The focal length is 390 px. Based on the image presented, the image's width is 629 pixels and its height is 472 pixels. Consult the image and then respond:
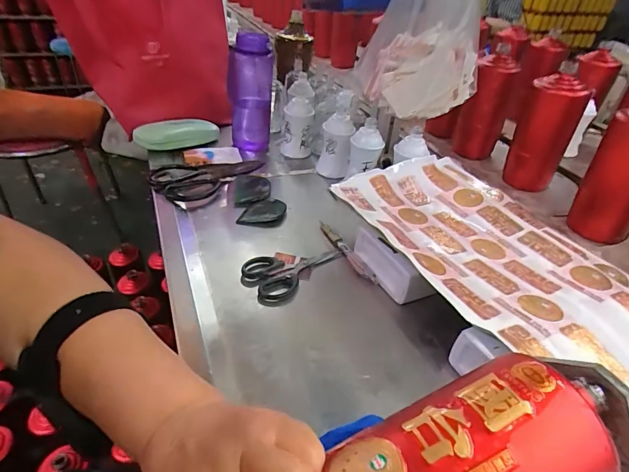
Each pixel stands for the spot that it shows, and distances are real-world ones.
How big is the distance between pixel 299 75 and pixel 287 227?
1.271 ft

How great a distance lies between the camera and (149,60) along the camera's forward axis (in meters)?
0.671

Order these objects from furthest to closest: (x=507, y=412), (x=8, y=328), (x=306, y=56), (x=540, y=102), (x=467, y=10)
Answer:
(x=306, y=56) > (x=540, y=102) > (x=467, y=10) > (x=8, y=328) > (x=507, y=412)

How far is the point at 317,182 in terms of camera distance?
0.684 m

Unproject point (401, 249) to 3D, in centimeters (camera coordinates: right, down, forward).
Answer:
(9.8, 1.5, 44.1)

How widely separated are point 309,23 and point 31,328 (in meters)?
1.038

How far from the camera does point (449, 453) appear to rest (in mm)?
195

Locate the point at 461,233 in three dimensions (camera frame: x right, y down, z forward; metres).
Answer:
(0.187, -0.003, 0.500)

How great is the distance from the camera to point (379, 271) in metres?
0.481

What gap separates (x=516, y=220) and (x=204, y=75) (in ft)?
1.895

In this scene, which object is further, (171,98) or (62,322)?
(171,98)

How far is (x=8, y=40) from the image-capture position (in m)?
2.133

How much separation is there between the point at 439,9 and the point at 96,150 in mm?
1495

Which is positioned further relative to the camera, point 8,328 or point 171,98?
point 171,98

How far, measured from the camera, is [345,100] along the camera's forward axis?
2.367 ft

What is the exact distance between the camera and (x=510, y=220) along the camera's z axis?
0.518 metres

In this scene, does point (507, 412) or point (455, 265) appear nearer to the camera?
point (507, 412)

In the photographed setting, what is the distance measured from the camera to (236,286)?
456 mm

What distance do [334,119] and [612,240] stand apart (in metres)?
0.450

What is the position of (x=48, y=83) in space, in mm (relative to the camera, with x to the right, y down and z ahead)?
(-1495, -861, 2240)

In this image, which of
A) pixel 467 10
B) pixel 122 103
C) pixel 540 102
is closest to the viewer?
pixel 467 10

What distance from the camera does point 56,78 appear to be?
2180 mm

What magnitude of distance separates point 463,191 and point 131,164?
1.770 meters
